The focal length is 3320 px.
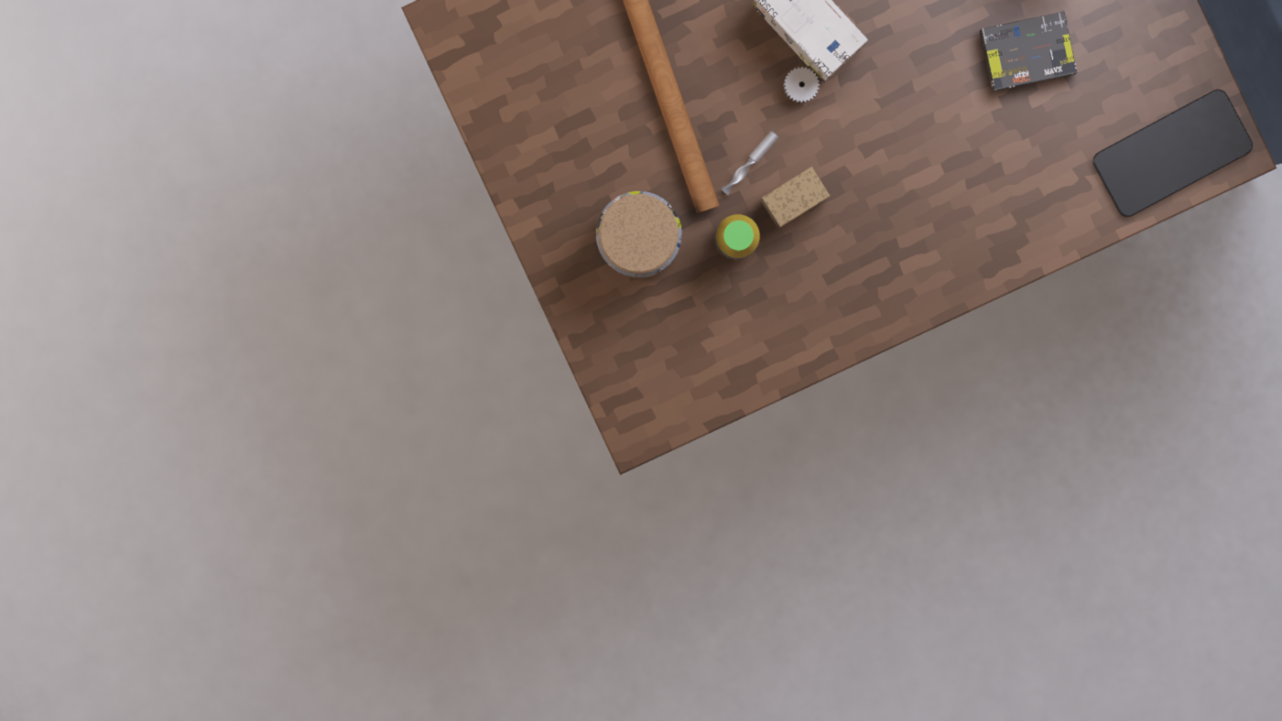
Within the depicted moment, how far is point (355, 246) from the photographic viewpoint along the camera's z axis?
13.473ft

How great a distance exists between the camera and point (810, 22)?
3383 millimetres

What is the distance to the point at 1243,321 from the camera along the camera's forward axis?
410.2 centimetres

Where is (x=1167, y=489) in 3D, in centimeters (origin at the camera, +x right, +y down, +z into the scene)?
(65.1, 16.0, 410.5)

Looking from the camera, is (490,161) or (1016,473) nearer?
(490,161)

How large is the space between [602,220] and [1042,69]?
489 mm

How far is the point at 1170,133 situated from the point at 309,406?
1199 mm

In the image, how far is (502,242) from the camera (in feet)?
13.470

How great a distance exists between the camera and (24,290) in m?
4.109

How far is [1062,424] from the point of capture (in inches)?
161.60

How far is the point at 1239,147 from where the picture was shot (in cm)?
345.9

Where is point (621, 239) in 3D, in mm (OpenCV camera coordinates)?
(-20, -123, 3363)

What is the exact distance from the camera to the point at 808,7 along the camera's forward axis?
3382 millimetres

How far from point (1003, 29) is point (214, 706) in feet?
4.488

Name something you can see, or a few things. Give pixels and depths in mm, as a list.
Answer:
- gear (803, 79): 3445 mm
- bottle (737, 236): 3357 mm

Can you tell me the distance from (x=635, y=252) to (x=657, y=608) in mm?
856

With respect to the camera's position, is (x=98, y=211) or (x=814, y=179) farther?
(x=98, y=211)
